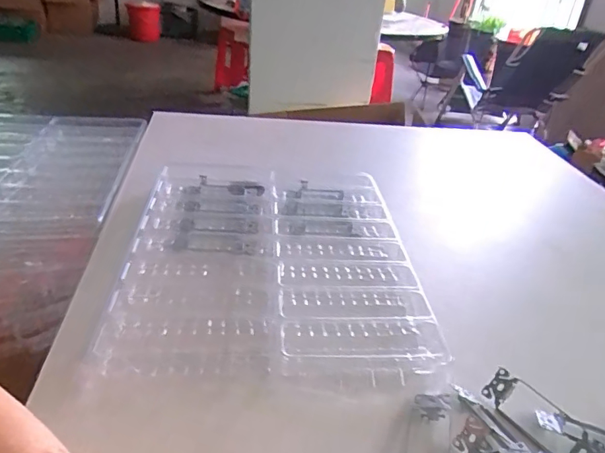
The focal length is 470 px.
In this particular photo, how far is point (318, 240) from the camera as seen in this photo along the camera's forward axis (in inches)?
25.37

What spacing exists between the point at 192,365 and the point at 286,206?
12.95 inches

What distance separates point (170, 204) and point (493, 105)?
2297mm

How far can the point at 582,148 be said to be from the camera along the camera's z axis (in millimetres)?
2175

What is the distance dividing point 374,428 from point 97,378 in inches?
9.94

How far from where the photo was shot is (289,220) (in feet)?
2.23

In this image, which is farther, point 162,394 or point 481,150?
point 481,150

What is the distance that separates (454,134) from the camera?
109.7 centimetres

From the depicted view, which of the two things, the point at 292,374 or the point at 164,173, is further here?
the point at 164,173

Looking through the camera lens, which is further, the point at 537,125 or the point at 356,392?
the point at 537,125

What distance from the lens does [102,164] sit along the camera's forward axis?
2.961 ft

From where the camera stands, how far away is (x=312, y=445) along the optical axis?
1.272 ft

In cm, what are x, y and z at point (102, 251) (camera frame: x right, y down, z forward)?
(-27.1, 3.6, 65.0)

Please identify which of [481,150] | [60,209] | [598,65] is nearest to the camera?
[60,209]

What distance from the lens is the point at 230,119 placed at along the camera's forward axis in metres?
1.06

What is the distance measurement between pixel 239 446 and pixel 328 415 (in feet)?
0.28

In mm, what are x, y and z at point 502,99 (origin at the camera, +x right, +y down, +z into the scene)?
(1032, -652, 2405)

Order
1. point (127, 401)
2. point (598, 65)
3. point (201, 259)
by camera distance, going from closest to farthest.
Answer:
1. point (127, 401)
2. point (201, 259)
3. point (598, 65)

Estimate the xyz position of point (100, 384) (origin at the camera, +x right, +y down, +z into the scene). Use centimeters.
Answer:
(-18.1, 14.2, 42.3)

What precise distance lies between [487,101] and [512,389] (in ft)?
7.94

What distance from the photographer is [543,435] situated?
15.55 inches

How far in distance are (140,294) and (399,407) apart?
30.9 centimetres

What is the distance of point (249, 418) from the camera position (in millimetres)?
408
